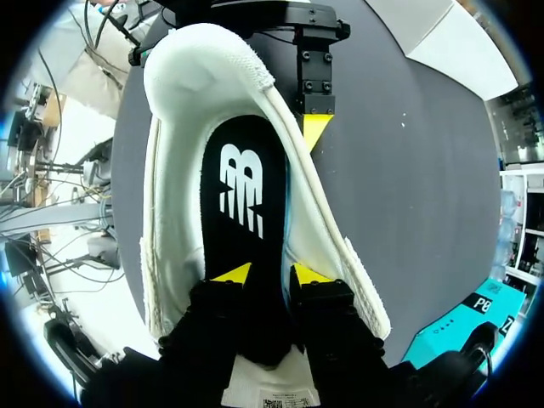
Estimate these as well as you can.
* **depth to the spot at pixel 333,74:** 143mm
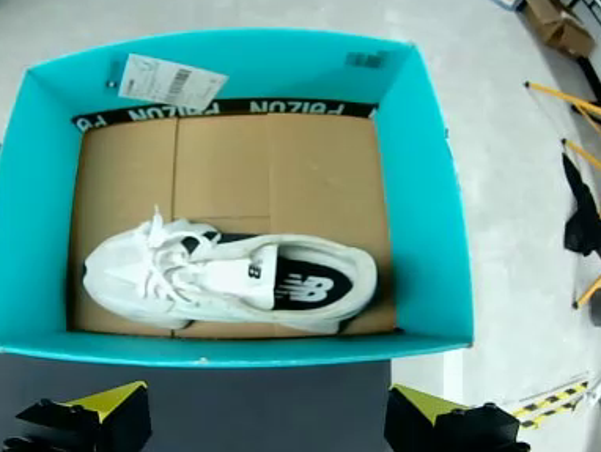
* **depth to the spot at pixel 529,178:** 1404mm
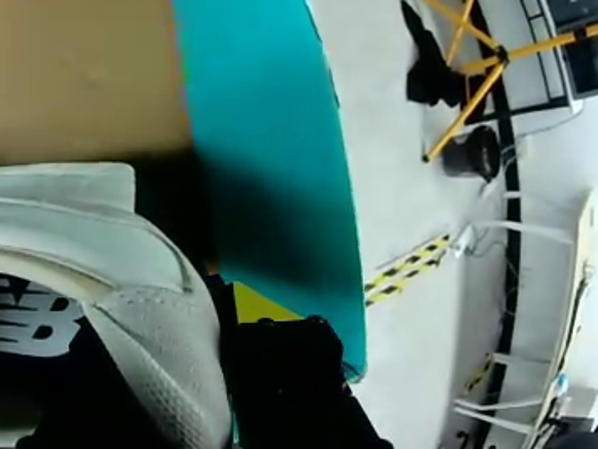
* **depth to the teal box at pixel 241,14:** 162mm
